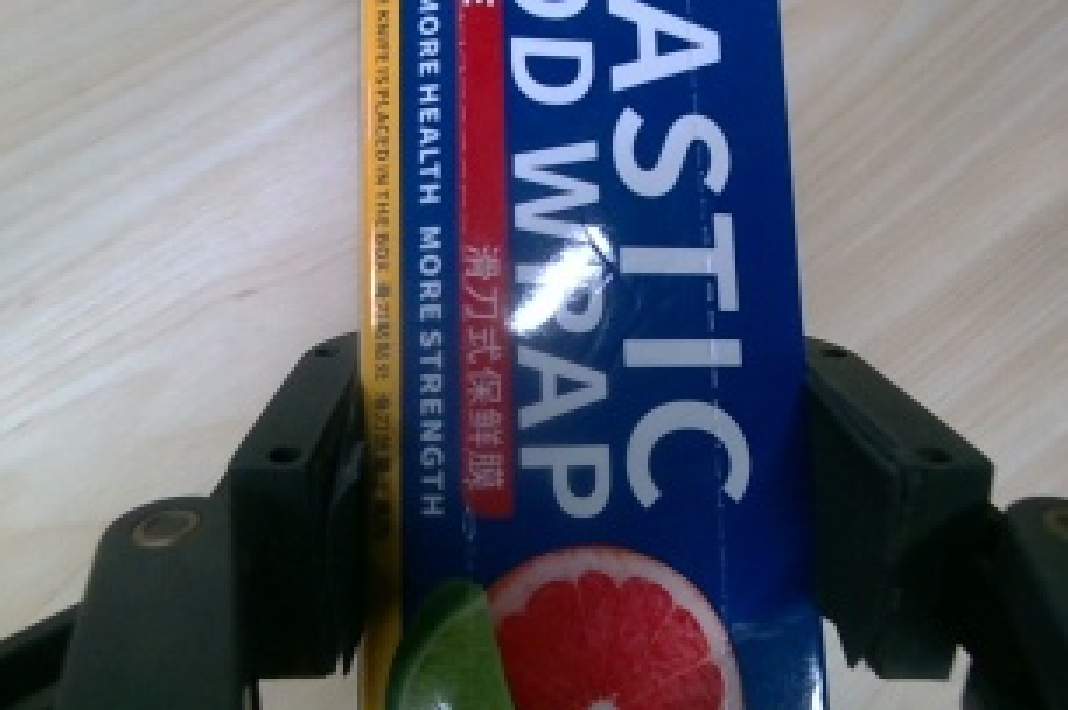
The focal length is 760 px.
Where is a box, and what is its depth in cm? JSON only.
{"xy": [597, 627], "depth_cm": 8.0}
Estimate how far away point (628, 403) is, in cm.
8.7
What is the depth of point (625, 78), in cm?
9.5
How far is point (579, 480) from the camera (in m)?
0.09
